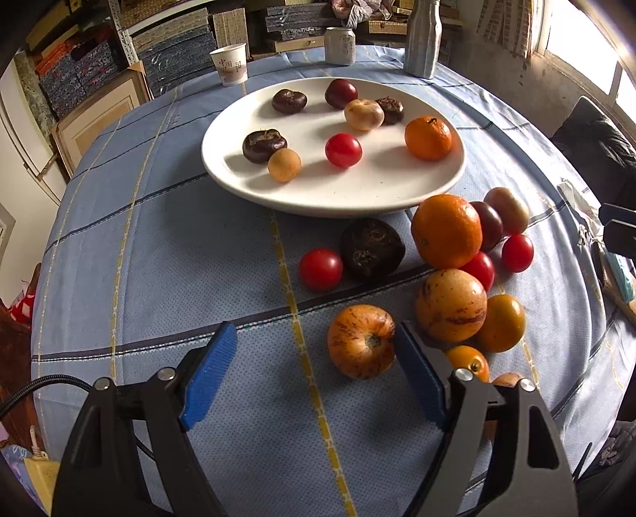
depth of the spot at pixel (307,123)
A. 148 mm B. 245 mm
B
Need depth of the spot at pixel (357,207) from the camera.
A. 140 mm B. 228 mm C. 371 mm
A
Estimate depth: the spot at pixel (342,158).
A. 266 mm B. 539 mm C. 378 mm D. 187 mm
D
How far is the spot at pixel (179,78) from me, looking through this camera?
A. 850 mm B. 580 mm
A
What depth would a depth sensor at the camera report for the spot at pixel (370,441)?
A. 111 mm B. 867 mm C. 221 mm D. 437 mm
A
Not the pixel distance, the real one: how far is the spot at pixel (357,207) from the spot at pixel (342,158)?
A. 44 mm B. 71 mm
B
